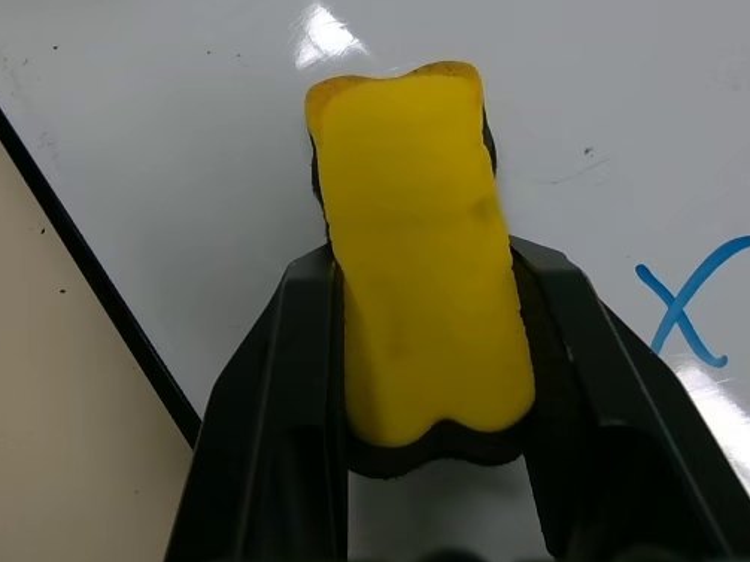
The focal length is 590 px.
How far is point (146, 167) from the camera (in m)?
0.151
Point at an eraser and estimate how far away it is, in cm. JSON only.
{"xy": [418, 227], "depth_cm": 8.7}
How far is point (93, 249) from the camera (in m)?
0.148
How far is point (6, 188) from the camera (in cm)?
15.4
